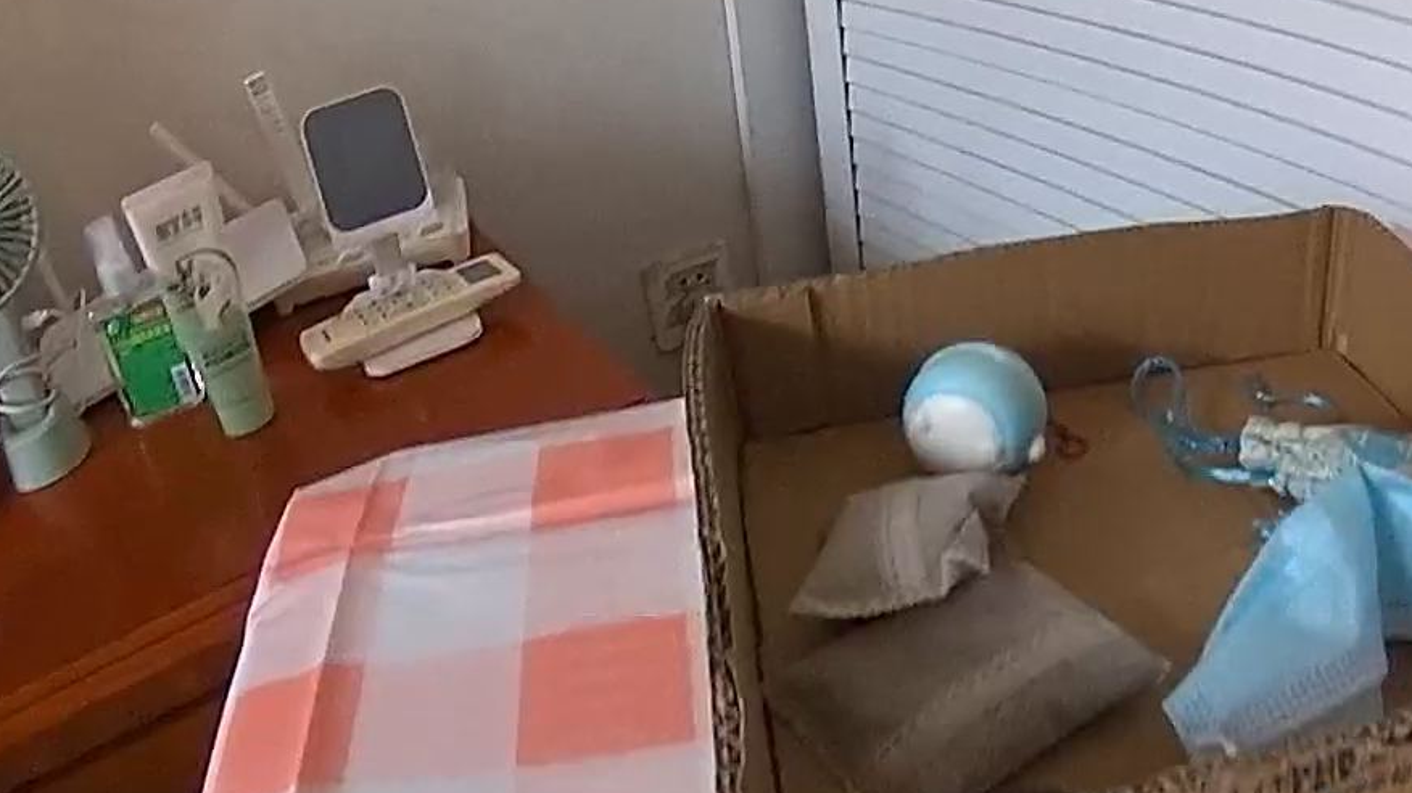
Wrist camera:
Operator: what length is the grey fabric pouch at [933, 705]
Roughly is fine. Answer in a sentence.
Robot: The real-world length of the grey fabric pouch at [933, 705] comes to approximately 81 millimetres.
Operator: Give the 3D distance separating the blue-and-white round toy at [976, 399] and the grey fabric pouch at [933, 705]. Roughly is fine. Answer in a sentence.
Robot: The direct distance between the blue-and-white round toy at [976, 399] and the grey fabric pouch at [933, 705] works out to 113 millimetres.
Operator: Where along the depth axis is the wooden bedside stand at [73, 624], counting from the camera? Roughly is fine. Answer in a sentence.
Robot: The range from the camera to the wooden bedside stand at [73, 624] is 491 millimetres.
